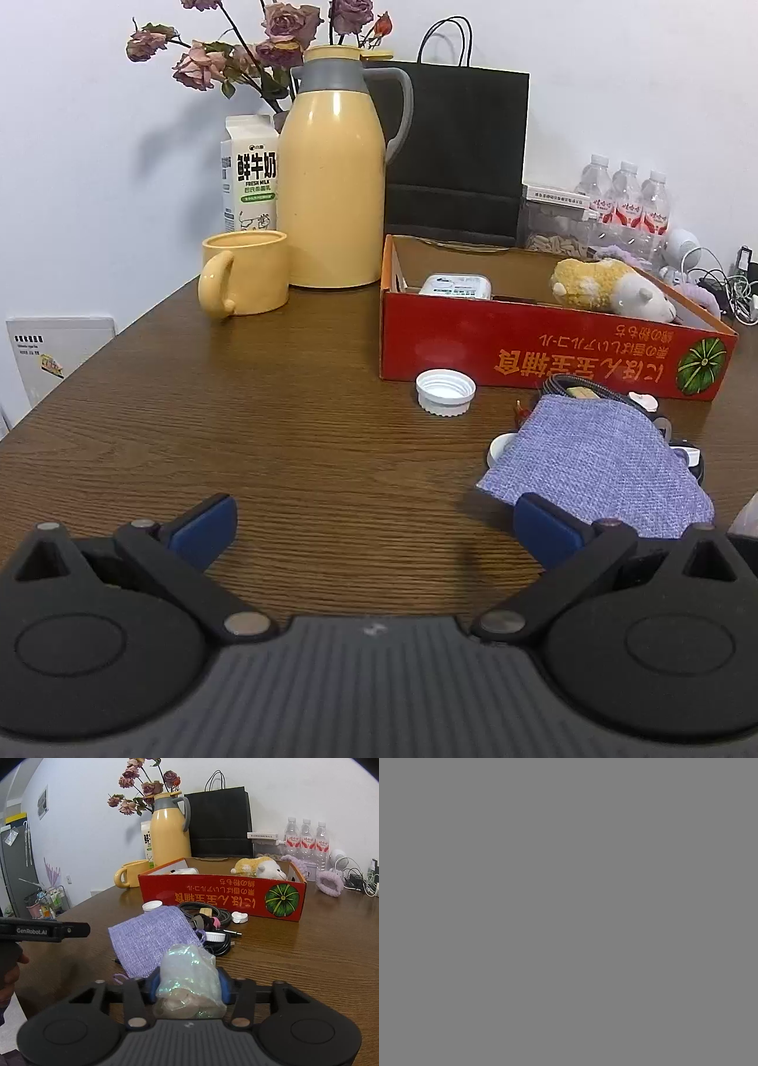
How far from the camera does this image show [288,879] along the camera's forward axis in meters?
0.39

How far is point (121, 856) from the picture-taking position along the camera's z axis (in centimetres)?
95.4

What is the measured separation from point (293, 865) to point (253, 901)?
0.19 metres

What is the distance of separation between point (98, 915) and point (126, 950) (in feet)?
0.79

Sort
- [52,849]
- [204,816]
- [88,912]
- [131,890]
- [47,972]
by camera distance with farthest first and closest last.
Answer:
1. [52,849]
2. [204,816]
3. [131,890]
4. [88,912]
5. [47,972]

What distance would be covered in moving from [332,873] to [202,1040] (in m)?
0.51

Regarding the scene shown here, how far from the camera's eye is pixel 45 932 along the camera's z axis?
0.12 metres

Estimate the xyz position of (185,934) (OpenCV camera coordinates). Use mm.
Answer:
(-4, 7, 205)

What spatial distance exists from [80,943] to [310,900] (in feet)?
1.61

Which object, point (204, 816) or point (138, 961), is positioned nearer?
point (138, 961)

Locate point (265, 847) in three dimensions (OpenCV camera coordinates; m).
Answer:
(0.254, -0.273, 0.505)

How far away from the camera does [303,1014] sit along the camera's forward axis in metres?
0.05

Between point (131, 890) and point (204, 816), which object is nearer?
point (131, 890)

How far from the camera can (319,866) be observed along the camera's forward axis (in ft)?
1.63

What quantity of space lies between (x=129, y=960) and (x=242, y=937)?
0.15m

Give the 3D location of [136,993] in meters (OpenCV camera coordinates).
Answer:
(-0.026, 0.031, 0.077)

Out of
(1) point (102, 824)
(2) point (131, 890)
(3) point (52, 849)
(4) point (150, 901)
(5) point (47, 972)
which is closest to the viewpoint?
(5) point (47, 972)

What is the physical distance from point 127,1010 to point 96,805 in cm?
128.9

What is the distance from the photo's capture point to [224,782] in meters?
0.53

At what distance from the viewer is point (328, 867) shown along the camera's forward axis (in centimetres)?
49.0

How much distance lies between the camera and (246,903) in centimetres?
28.4

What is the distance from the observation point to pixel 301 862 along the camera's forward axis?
16.44 inches

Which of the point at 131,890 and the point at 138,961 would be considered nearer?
the point at 138,961
